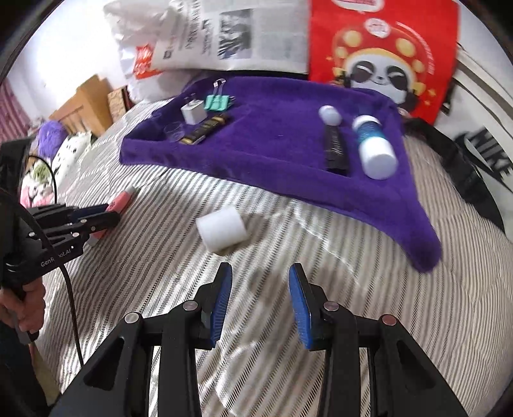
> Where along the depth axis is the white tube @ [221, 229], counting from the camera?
about 13.7 cm
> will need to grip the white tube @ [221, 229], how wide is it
about 3.2 cm
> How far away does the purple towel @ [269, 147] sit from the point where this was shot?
about 20.9 cm
